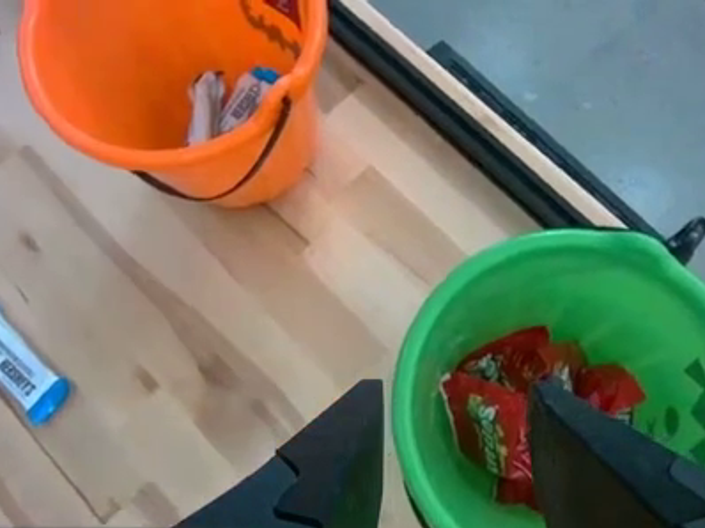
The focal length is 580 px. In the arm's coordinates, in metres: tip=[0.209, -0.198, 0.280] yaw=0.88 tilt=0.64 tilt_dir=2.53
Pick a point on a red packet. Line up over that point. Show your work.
Red packet: pixel (486, 408)
Where the gripper would land: (457, 456)
Gap right in the picture ≈ 0.016 m
Gap up in the picture ≈ 0.025 m
Picture right, in the arm's axes = (cos(yaw), sin(yaw)) = (cos(0.88), sin(0.88)) = (0.637, 0.771)
Picture up, in the arm's axes = (-sin(yaw), cos(yaw)) = (-0.771, 0.637)
Move = gap right × picture right + gap up × picture up = 0.016 × (0.637, 0.771) + 0.025 × (-0.771, 0.637) = (-0.009, 0.028) m
Goal = tip + move = (0.209, -0.198) + (-0.009, 0.028) = (0.200, -0.170) m
Distance to move = √((-0.009)² + 0.028²) = 0.029 m
Lined up before moving (within 0.02 m)? 0.029 ≥ 0.02, so no
